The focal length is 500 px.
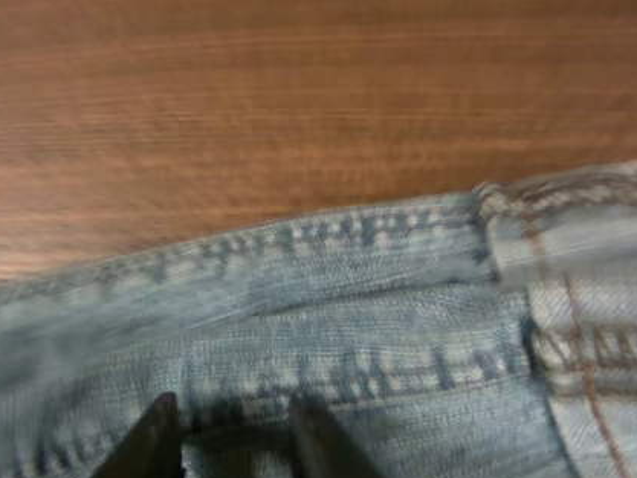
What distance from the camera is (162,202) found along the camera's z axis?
0.128 m

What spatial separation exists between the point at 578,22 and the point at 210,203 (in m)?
0.101

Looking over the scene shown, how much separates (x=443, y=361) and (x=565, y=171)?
0.173 feet

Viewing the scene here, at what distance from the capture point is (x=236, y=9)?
140mm

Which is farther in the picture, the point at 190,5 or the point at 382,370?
the point at 190,5

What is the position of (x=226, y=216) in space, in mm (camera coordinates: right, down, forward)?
(-24, -6, 126)

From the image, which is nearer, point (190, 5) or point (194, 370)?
point (194, 370)

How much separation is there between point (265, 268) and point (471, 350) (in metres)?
0.047

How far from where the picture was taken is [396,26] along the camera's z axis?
0.439 feet

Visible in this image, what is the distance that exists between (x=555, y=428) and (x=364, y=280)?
4.7cm

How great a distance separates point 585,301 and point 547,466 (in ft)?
0.110

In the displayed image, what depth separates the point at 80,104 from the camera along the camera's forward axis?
13.7 centimetres

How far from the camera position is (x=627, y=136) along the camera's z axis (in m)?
0.123

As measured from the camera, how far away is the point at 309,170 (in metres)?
0.127

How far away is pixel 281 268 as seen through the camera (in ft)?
0.381

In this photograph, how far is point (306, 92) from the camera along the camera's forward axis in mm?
132

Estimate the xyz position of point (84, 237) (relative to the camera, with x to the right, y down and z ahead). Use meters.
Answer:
(-0.064, 0.000, 0.127)

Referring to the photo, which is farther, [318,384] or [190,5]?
[190,5]

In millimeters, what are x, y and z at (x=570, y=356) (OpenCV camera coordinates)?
(48, 23, 104)

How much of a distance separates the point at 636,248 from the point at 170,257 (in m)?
0.101

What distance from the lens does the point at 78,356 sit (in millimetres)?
116
